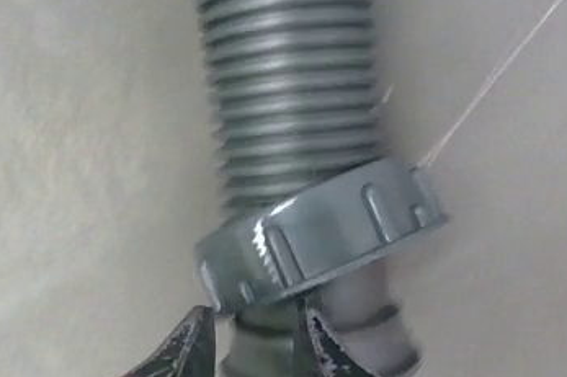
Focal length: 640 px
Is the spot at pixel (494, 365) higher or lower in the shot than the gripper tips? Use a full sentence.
The spot at pixel (494, 365) is lower in the shot.
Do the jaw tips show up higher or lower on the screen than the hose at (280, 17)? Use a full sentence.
The jaw tips are lower in the 2D image.
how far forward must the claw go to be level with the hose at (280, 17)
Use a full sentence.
Only counting the approach direction, the hose at (280, 17) is forward of the fingertip plane by 5.3 cm.
